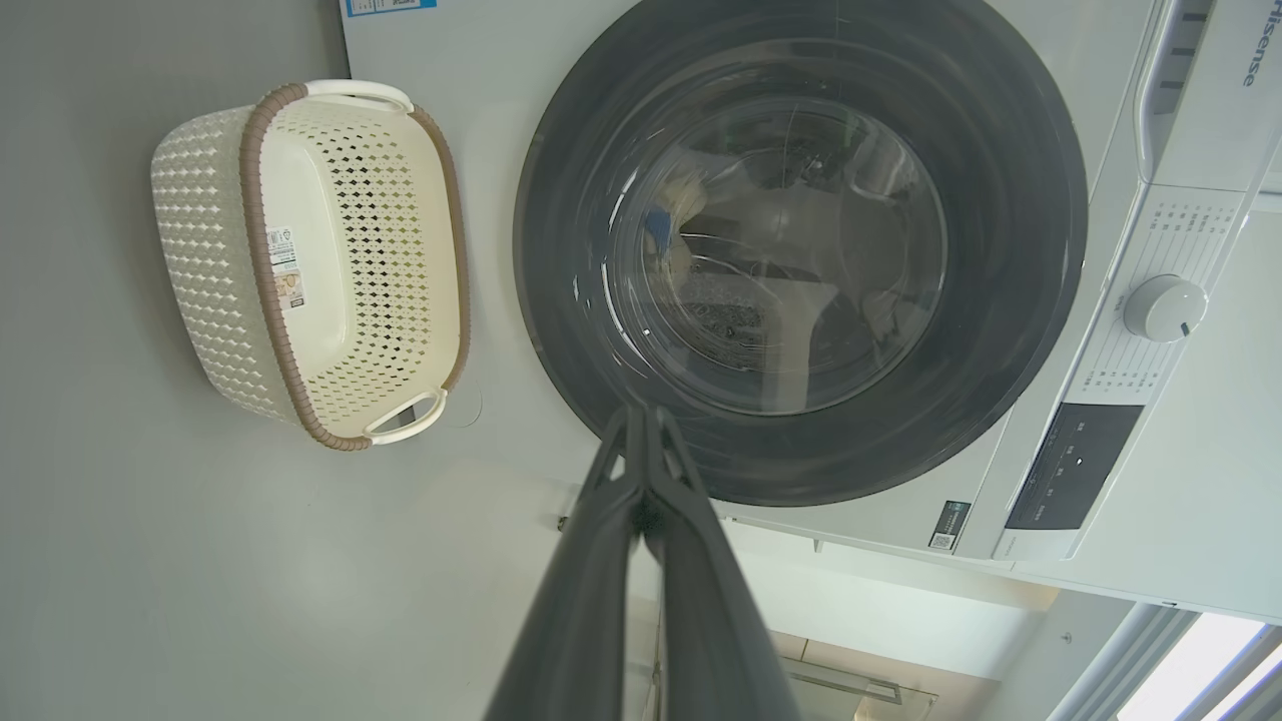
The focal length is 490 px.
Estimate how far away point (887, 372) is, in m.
0.460
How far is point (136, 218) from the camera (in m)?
0.361
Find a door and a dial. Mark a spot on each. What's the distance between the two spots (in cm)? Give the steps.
Door: pixel (1012, 301), depth ≈ 39.2 cm
Dial: pixel (1163, 308), depth ≈ 37.9 cm
Difference in the image plane ≈ 12.0 cm
Depth difference = 39.2 − 37.9 = 1.3 cm
Total distance = √(difference in the image plane² + depth difference²) = √(12.0² + 1.3²) = 12.1 cm
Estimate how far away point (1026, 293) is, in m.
0.388
